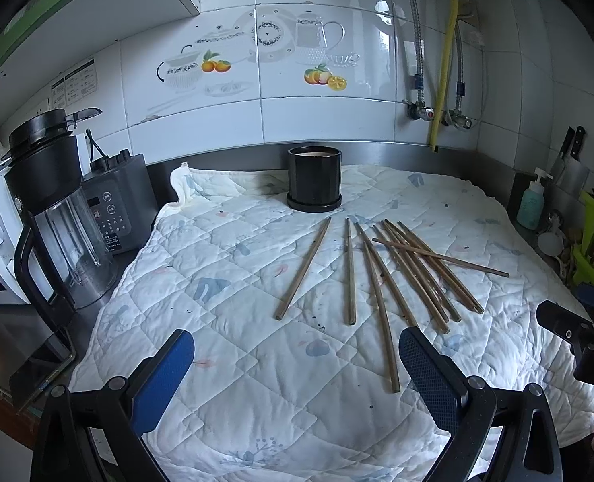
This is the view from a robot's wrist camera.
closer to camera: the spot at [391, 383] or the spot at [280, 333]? spot at [391, 383]
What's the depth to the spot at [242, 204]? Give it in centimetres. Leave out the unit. 50.8
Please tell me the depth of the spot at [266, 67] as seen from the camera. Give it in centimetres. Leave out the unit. 44.3
